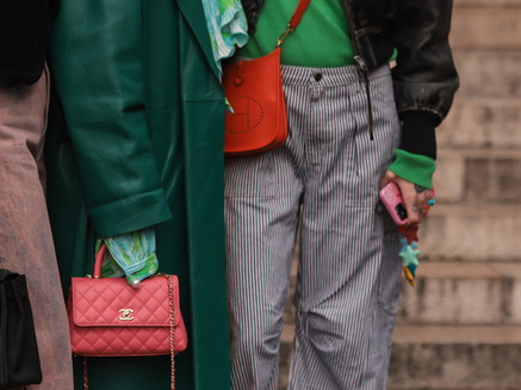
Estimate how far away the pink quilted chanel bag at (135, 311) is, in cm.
542.6
